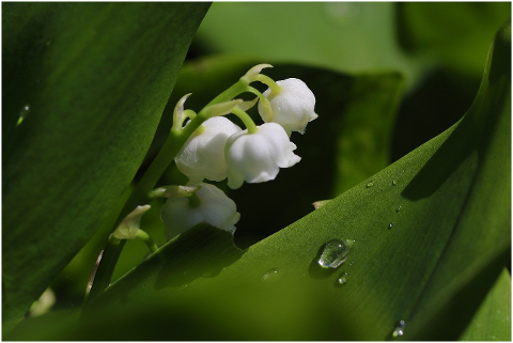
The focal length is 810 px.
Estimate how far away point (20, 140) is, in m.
0.07
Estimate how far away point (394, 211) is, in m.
0.08
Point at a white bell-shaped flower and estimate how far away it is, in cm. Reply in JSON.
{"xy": [200, 212], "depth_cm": 8.7}
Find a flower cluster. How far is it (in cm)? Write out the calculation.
Pixel: (234, 147)
Endpoints: (166, 233), (296, 79)
Span in the image = sqrt((296 - 166)^2 + (233 - 79)^2) = 202 px
Physical span: about 2.1 cm
Depth = focal length * physical span / span in the image = 810 * 2.1 / 202 = 8.4 cm
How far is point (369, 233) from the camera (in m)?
0.08
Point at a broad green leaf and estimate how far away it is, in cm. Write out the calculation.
Pixel: (384, 267)
Endpoints: (89, 338), (509, 187)
Span in the image = sqrt((509 - 89)^2 + (338 - 187)^2) = 446 px
Physical span: about 4.4 cm
Depth = focal length * physical span / span in the image = 810 * 4.4 / 446 = 8.0 cm
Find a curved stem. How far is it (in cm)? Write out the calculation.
Pixel: (152, 180)
Endpoints: (88, 299), (239, 79)
Span in the image = sqrt((239 - 88)^2 + (299 - 79)^2) = 267 px
Physical span: about 2.7 cm
Depth = focal length * physical span / span in the image = 810 * 2.7 / 267 = 8.2 cm
